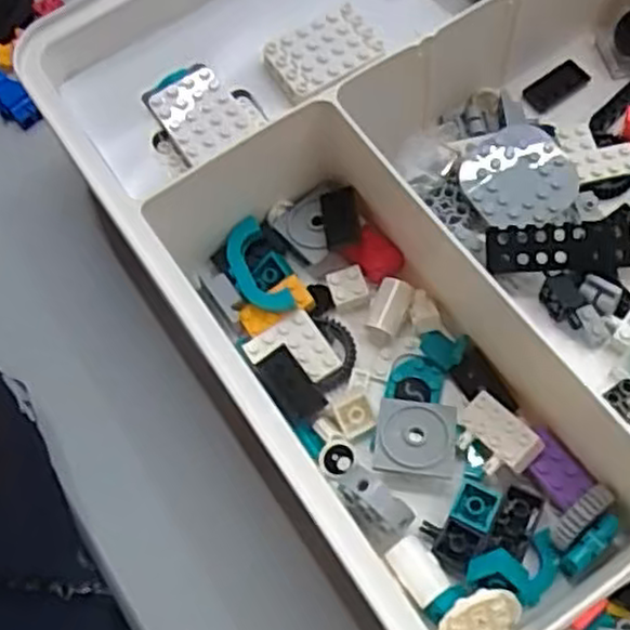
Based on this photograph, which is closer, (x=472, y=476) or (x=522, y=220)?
(x=472, y=476)

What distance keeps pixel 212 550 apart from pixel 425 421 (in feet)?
0.347

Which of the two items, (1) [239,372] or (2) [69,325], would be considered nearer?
(1) [239,372]

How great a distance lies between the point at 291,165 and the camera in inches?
14.16

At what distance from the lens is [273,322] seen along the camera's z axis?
0.345m

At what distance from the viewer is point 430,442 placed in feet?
1.036

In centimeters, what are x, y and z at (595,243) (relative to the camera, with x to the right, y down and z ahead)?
(12.2, -3.1, 33.9)

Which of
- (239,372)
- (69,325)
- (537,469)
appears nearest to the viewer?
(239,372)

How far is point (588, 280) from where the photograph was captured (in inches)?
13.34

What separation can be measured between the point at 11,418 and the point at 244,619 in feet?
0.413

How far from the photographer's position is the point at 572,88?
0.396 meters

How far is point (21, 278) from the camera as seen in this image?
0.405m

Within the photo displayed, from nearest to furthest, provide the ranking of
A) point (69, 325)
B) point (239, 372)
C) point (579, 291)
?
point (239, 372)
point (579, 291)
point (69, 325)

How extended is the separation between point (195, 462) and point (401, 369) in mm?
101

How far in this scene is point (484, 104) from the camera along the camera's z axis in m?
0.391

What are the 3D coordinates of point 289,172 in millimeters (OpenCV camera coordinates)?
(-12, -66, 364)

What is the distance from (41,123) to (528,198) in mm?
268

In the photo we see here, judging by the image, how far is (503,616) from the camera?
0.936ft

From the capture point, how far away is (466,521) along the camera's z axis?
30.9cm

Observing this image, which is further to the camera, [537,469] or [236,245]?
[236,245]

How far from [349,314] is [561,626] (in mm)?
151

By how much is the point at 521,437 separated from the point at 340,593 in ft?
0.317

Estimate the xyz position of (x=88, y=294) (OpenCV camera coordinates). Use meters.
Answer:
(-0.113, -0.010, 0.396)
